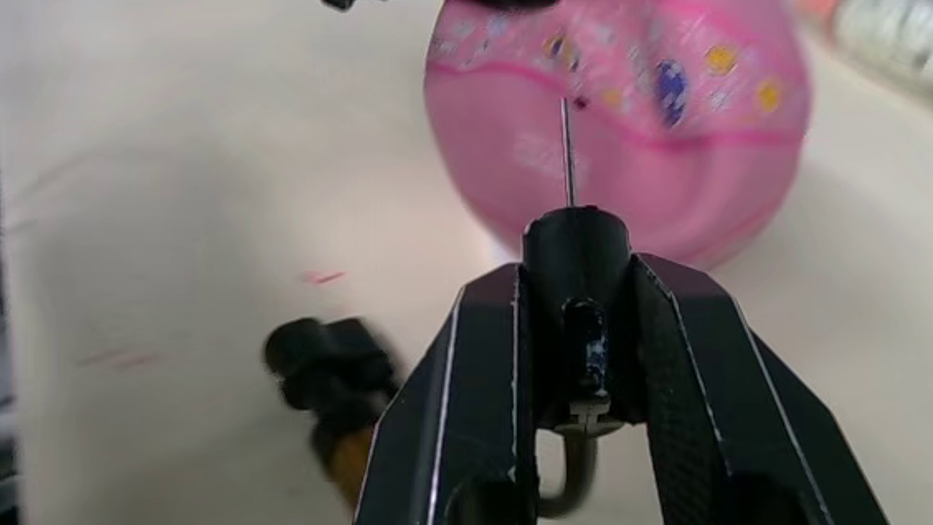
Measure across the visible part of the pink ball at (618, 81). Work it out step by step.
Physical size: about 16.4 cm
Endpoints: (428, 66), (809, 97)
Size in pixels = sqrt((809 - 428)^2 + (97 - 66)^2) = 382 px
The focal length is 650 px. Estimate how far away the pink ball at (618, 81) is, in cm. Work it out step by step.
Depth = focal length * physical size / size in pixels = 650 * 16.4 / 382 = 27.9 cm
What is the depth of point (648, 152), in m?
0.262
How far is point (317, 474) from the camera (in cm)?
23.1
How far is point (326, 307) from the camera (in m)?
0.296
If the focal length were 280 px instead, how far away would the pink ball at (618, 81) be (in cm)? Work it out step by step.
Depth = focal length * physical size / size in pixels = 280 * 16.4 / 382 = 12.0 cm
